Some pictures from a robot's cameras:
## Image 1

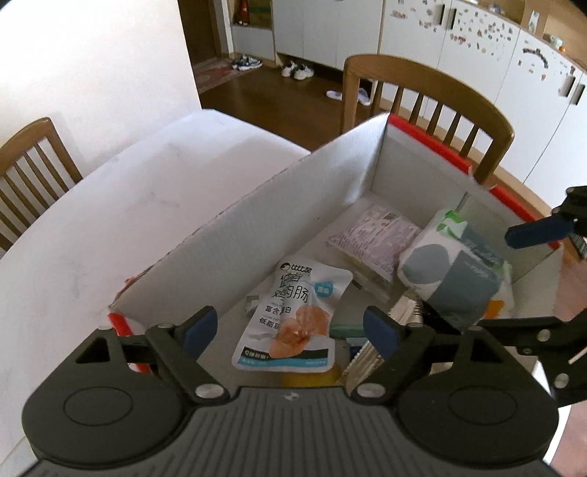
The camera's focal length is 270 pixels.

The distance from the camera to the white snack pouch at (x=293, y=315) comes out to 20cm.
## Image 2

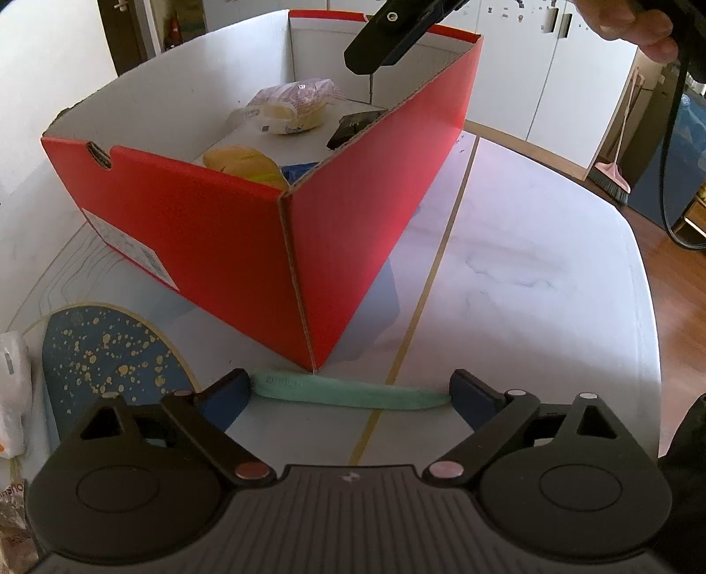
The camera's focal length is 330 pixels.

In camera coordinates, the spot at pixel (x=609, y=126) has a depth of 119cm.
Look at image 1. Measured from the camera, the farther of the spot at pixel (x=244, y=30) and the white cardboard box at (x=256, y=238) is the spot at pixel (x=244, y=30).
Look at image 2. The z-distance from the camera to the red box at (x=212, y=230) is 10cm.
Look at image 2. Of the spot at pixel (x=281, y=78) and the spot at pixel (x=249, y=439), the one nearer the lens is the spot at pixel (x=249, y=439).
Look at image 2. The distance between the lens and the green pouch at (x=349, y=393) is 15cm.
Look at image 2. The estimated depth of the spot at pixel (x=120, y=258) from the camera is 20cm.
